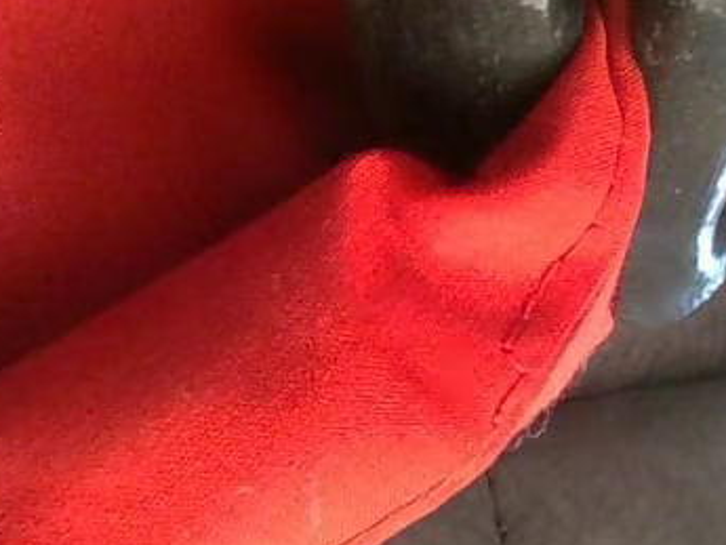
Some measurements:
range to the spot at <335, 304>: 2 inches
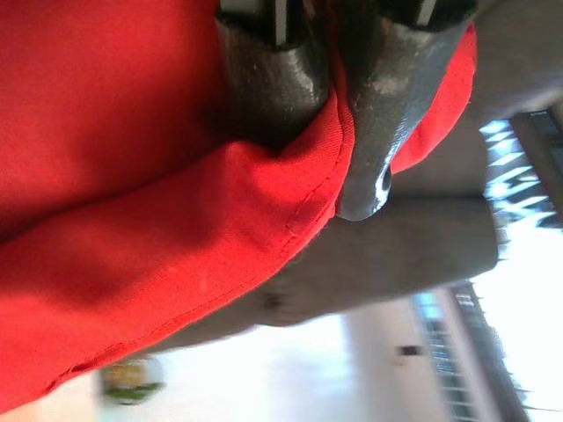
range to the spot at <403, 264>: 29 inches
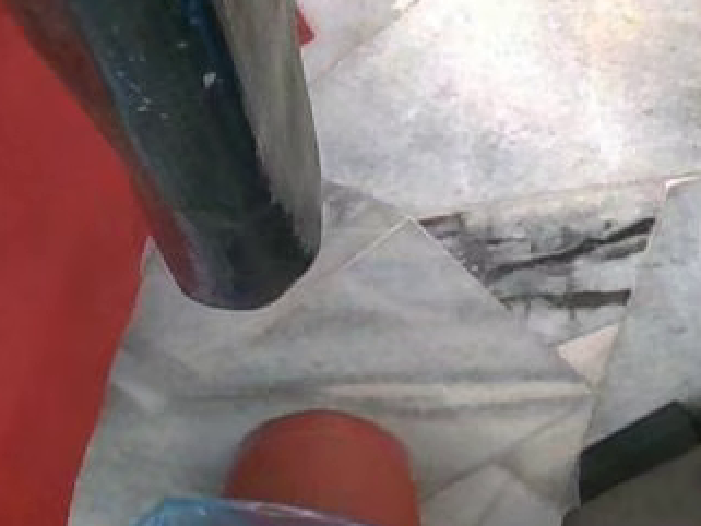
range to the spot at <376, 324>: 32 inches
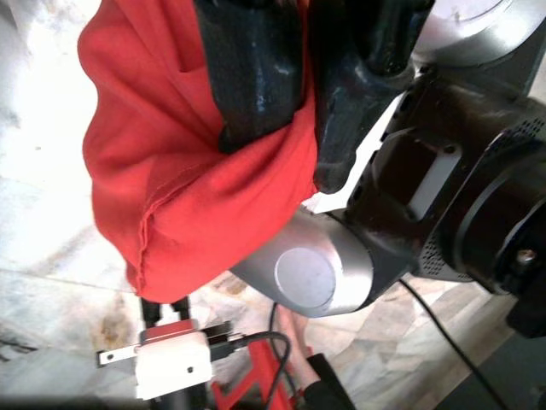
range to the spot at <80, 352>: 43 inches
